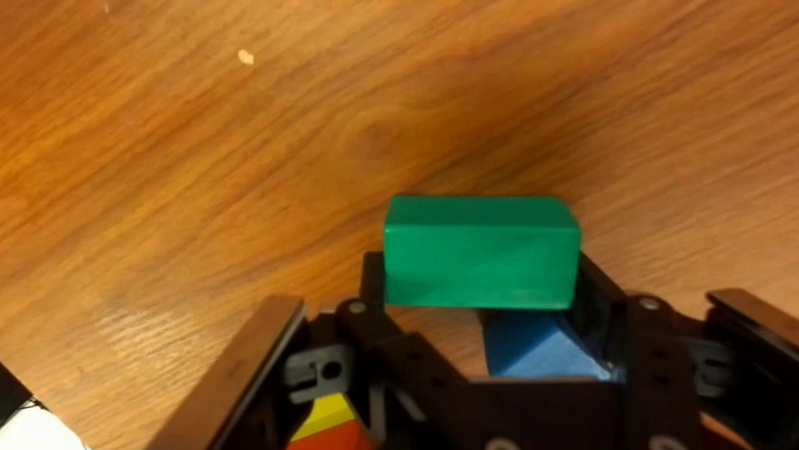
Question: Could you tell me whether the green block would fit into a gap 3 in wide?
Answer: Yes.

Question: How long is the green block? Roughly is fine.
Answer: 2 in.

